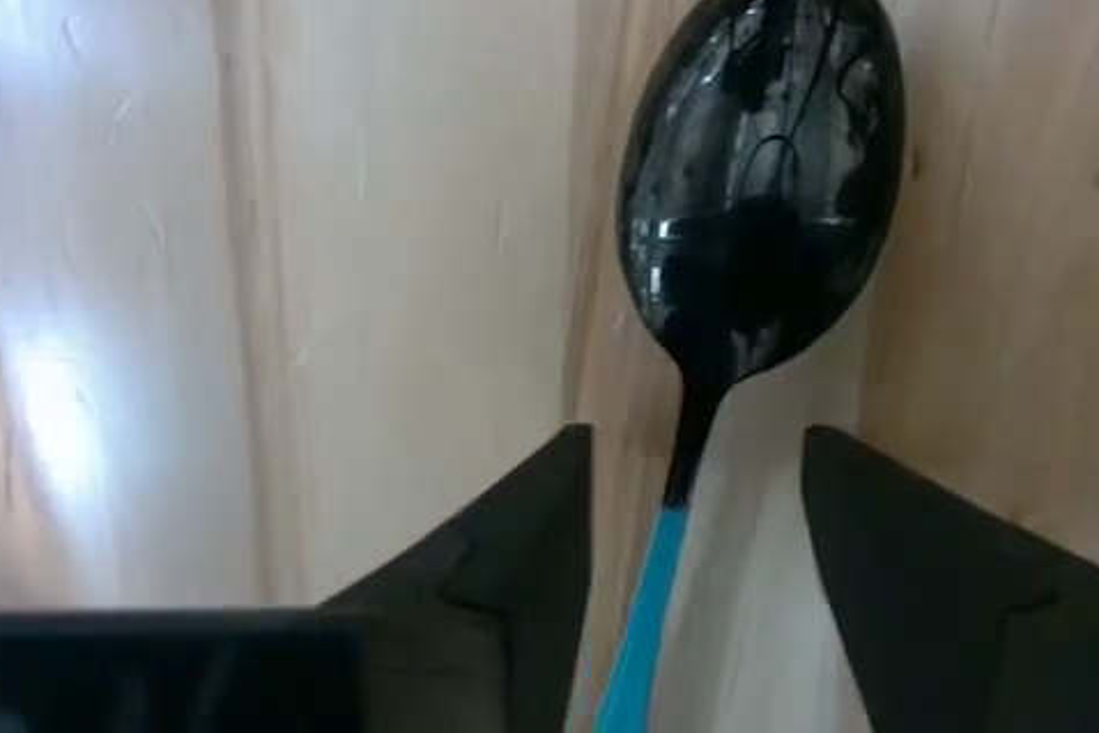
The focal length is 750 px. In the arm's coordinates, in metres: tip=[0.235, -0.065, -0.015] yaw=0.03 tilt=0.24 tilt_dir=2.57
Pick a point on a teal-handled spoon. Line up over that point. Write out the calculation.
Teal-handled spoon: at (755, 171)
Where the gripper would land: (703, 455)
Offset right in the image ≈ 0.007 m
Offset up in the image ≈ 0.041 m
Image right, in the arm's axes = (cos(yaw), sin(yaw)) = (cos(0.03), sin(0.03)) = (1.000, 0.030)
Image up, in the arm's axes = (-sin(yaw), cos(yaw)) = (-0.030, 1.000)
Move = offset right · image right + offset up · image up = 0.007 · (1.000, 0.030) + 0.041 · (-0.030, 1.000) = (0.006, 0.041) m
New position = tip + move = (0.235, -0.065) + (0.006, 0.041) = (0.241, -0.024) m
Distance to move = √(0.006² + 0.041²) = 0.041 m
Already lined up (within 0.02 m)? 0.041 ≥ 0.02, so no
